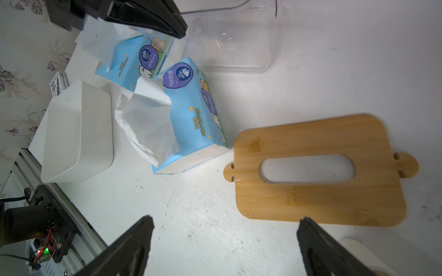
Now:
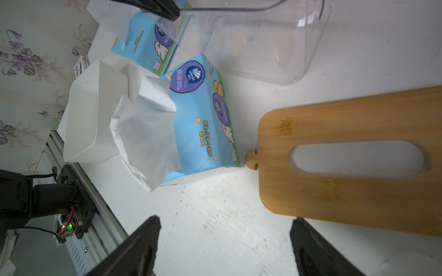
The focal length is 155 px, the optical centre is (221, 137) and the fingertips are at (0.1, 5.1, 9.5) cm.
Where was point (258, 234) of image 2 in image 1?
[236, 238]
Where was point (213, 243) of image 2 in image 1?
[197, 250]
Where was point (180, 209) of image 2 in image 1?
[166, 222]
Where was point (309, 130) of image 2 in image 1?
[273, 146]
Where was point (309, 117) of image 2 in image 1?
[273, 136]
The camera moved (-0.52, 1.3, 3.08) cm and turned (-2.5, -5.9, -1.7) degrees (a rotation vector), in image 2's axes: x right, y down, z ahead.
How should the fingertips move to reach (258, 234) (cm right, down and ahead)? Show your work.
Same point in image 1: (236, 238)
Lens distortion: small
With the camera's turn undone = (236, 238) rotated by (2.5, 5.9, 1.7) degrees = (249, 231)
Parallax in x = 249 - 258 = -9 px, too small to triangulate
Depth ≈ 17.8 cm
Right of the camera ≈ 4.2 cm
Down from the camera ≈ 10.4 cm
Offset = (right, down, depth) - fingertips = (4.2, 10.4, 17.8) - (0.1, 5.1, 9.5) = (4.1, 5.3, 8.3) cm
Is that point where the fingertips would close? no
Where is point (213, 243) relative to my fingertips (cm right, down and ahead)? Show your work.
Same point in image 1: (197, 250)
Lens distortion: small
With the camera's turn undone = (197, 250) rotated by (2.5, 5.9, 1.7) degrees = (211, 238)
Parallax in y = 238 - 243 = -5 px, too small to triangulate
Depth ≈ 20.0 cm
Right of the camera ≈ -1.1 cm
Down from the camera ≈ 12.8 cm
Offset = (right, down, depth) - fingertips = (-1.1, 12.8, 20.0) - (0.1, 5.1, 9.5) = (-1.2, 7.7, 10.5) cm
Is that point where the fingertips would close? no
